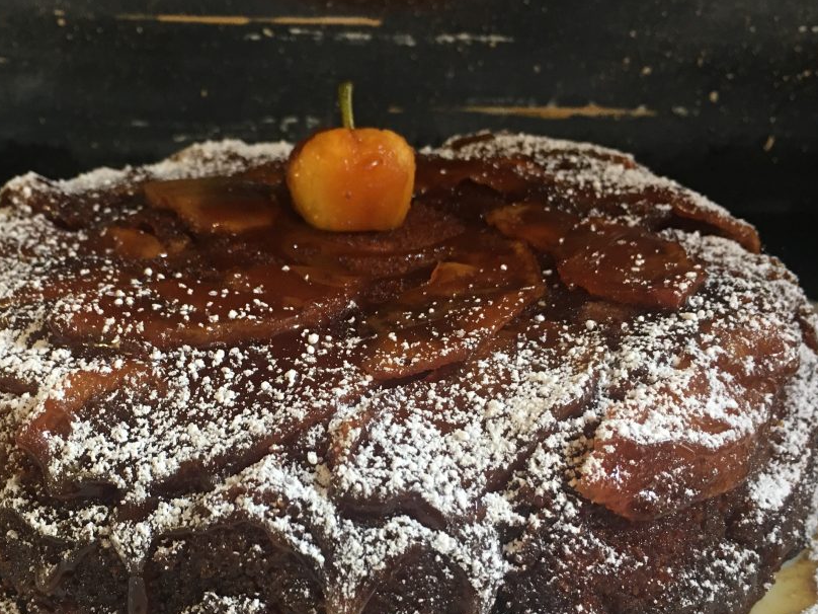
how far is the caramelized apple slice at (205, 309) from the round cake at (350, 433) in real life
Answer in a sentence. The distance is about 5.0 centimeters.
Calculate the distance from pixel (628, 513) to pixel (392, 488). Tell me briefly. Around 5.3 centimeters.
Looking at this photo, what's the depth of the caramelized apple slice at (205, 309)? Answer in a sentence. It's roughly 38.7 centimeters from the lens.
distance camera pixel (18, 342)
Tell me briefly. Somewhere near 38.7 centimeters.
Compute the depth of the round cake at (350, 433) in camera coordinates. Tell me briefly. Roughly 36.1 centimeters from the viewpoint.
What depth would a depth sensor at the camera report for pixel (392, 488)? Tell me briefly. Approximately 35.8 centimeters.
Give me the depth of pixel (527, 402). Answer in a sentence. It's roughly 37.1 centimeters from the lens.
